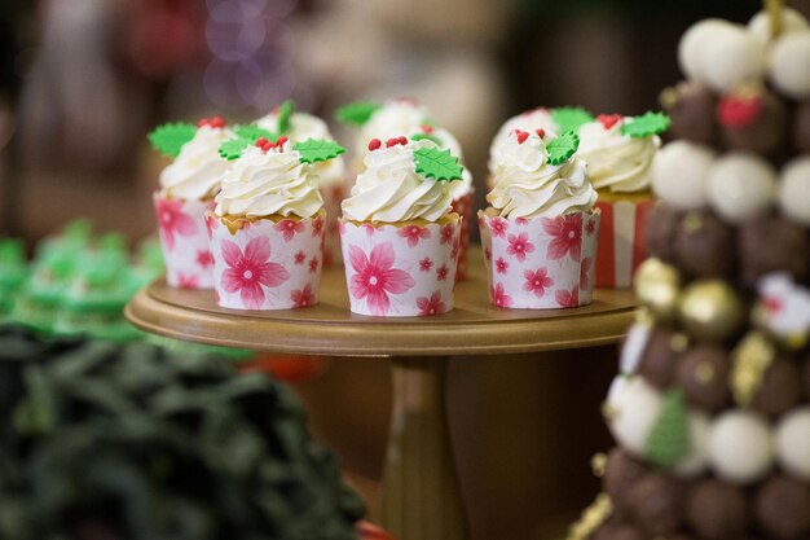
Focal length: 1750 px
The gold candy ball at [711, 310] appears at a camera distance of 0.660 meters.
Measured point to point, the white candy ball at [633, 413] and the cupcake at [540, 224] are 0.282 meters apart.
Between point [743, 102] and the cupcake at [540, 224], the object deeper in the scene is the cupcake at [540, 224].
The straight-line distance between the chocolate truffle at [752, 122] and the pink floral cupcake liner at [400, 267] is 0.318 meters.
The scene depth at the white candy ball at [633, 413] is 0.681 meters.
